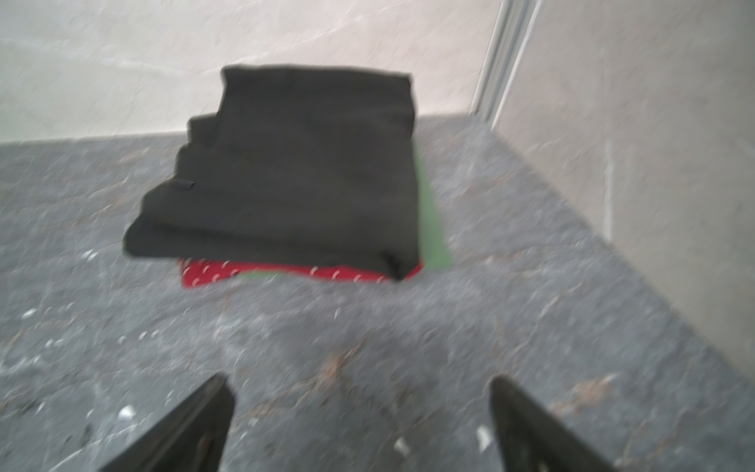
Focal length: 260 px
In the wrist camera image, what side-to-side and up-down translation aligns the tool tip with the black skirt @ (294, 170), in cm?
Left by 5.4 centimetres and up by 4.0 centimetres
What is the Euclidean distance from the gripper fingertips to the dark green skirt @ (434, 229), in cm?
18.2 centimetres
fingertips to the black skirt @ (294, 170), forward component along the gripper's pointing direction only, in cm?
13.7 centimetres
